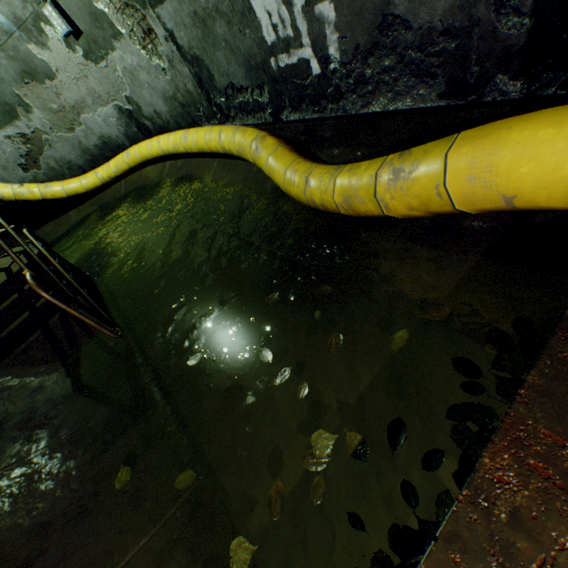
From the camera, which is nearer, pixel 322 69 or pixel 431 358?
pixel 431 358

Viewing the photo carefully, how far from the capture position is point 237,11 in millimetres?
2873

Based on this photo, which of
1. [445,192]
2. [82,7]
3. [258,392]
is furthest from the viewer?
[82,7]

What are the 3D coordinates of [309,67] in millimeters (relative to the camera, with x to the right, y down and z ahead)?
(248, -2131, 2789)

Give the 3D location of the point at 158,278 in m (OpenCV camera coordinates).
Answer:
(-1.76, -0.08, 3.97)

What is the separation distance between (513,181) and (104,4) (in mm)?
5999

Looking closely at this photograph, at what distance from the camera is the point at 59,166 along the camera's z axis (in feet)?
22.7

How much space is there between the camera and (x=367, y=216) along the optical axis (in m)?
2.16

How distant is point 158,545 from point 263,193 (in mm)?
3489

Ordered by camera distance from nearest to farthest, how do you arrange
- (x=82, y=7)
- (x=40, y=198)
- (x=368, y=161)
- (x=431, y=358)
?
(x=431, y=358) < (x=368, y=161) < (x=82, y=7) < (x=40, y=198)

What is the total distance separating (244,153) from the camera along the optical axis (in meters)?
3.76

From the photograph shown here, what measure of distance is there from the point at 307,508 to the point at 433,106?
297 cm

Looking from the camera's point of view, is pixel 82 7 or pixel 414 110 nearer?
pixel 414 110

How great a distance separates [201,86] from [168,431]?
4.66 m

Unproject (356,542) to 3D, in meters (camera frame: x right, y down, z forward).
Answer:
(0.36, 1.29, 1.41)

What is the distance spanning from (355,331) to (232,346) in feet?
3.68

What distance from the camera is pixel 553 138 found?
1074 mm

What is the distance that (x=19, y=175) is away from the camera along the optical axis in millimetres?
6727

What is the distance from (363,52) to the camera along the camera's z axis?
2342mm

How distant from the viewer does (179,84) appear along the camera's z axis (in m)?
4.65

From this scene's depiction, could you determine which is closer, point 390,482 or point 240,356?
point 390,482

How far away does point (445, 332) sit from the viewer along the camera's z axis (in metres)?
1.81

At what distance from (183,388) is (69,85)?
6.89 m
